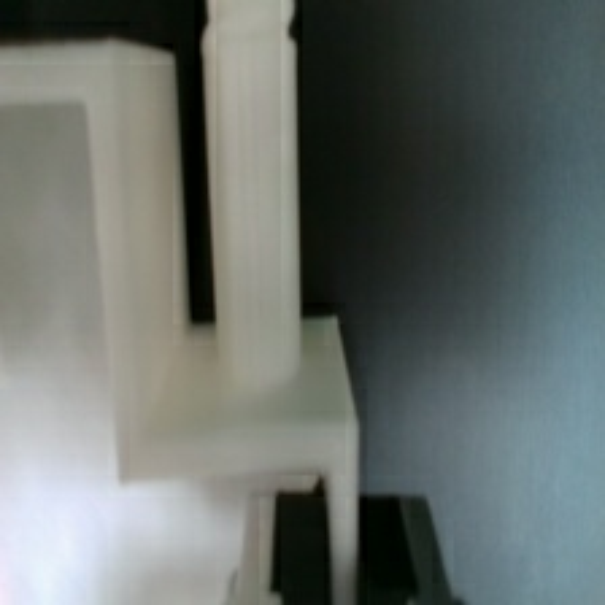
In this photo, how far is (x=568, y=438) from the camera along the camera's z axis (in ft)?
0.32

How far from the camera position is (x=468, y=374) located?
3.66 inches

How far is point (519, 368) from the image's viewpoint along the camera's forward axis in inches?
3.67

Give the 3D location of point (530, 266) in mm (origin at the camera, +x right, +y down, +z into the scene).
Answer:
(47, -4, 90)

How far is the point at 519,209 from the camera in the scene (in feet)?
0.29

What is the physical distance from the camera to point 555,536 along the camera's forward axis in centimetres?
10.0

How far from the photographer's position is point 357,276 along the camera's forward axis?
0.09m

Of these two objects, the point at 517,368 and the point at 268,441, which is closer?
the point at 268,441

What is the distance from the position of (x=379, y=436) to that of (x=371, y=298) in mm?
18

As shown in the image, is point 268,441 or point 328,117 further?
point 328,117

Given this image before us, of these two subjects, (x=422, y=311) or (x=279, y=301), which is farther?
(x=422, y=311)

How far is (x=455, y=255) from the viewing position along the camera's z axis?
0.291 feet

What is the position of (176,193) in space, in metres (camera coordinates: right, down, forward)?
(-0.023, -0.011, 0.077)

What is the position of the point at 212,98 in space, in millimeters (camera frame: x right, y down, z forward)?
(-14, -17, 65)

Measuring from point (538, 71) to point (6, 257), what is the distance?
103mm

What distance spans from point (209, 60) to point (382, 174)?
1.46 inches

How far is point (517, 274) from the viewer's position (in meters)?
0.09

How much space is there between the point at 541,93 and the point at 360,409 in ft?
0.17

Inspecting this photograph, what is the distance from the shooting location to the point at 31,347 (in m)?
0.08

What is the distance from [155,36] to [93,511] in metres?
0.06

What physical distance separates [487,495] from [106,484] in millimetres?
83
